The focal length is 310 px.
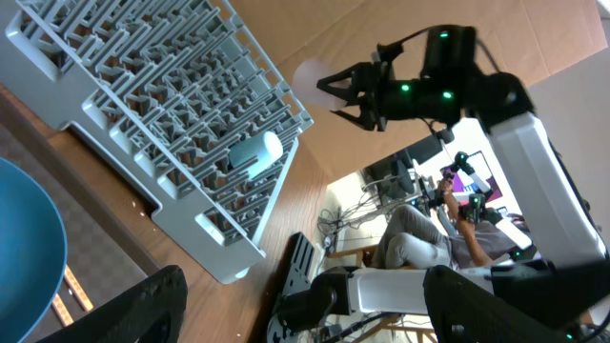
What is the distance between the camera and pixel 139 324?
70 mm

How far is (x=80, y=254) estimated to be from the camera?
0.341 m

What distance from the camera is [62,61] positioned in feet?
1.126

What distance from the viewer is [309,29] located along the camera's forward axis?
833 mm

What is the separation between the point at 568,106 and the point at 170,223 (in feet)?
10.112

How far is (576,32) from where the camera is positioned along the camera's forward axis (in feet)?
2.386

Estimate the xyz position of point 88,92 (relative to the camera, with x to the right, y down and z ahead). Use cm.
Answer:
(-24.8, -8.9, 34.6)

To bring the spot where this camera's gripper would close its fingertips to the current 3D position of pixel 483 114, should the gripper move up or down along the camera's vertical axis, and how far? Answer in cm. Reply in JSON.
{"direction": "up", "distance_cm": 10.4}

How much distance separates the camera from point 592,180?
262.4cm

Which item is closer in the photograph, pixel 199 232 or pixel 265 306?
pixel 199 232

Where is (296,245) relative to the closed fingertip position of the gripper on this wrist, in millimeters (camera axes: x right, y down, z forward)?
(-22, 128, 588)

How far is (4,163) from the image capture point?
0.278 meters

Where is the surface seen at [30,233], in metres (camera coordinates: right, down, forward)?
(-0.263, 0.059, 0.291)

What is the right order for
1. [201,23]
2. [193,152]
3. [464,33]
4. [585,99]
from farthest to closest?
[585,99]
[201,23]
[193,152]
[464,33]

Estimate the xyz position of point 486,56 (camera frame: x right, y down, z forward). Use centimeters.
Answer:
(46.2, -29.7, 79.1)

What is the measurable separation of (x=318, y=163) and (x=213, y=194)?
1.745 feet

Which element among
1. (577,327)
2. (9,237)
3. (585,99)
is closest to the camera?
(9,237)

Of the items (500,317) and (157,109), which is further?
(157,109)

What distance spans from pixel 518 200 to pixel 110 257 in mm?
498

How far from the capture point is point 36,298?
267 mm

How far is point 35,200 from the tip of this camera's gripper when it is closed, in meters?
0.324

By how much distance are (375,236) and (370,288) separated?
2734mm

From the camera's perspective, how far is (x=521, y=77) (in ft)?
2.621

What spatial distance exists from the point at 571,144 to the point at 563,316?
2.940 metres

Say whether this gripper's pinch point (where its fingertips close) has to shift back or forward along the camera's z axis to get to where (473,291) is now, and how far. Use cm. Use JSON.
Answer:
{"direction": "back", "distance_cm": 2.0}

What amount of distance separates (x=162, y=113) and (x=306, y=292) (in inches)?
14.93

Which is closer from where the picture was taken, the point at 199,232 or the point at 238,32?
the point at 199,232
